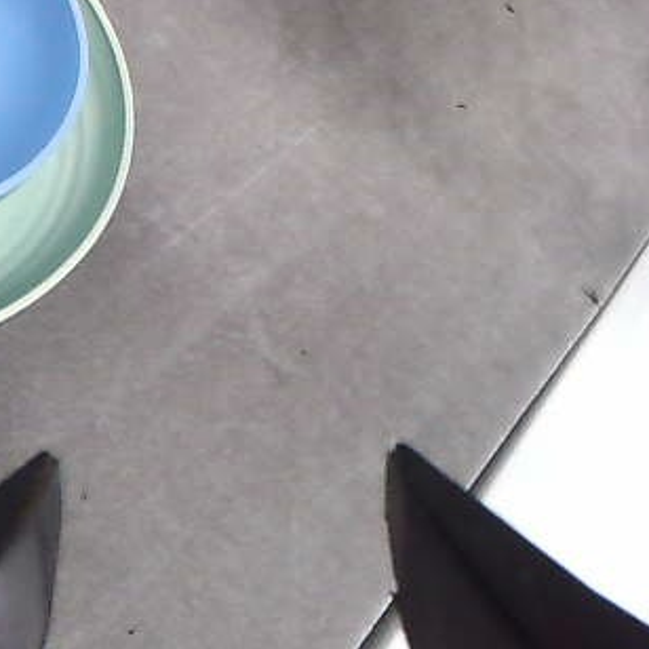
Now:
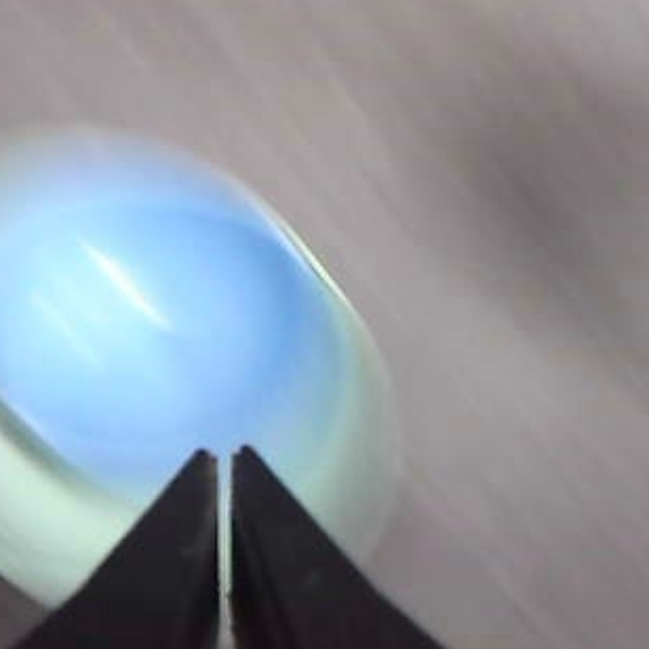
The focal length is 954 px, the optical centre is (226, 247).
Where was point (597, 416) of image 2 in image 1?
[378, 176]
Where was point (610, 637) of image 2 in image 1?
[368, 398]
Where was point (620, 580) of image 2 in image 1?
[384, 342]
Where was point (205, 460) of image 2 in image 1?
on the gripper
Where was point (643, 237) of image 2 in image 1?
out of view
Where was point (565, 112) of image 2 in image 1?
out of view
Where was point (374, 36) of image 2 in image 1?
out of view
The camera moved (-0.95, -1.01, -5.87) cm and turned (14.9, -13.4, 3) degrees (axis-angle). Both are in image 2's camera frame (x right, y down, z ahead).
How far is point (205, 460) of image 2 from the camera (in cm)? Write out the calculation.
Same point in image 1: it moves with the camera, so can't triangulate
Depth by eye: about 11.9 cm
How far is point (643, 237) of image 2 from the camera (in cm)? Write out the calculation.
Same point in image 1: out of view, so can't triangulate
Depth by eye: about 52.7 cm
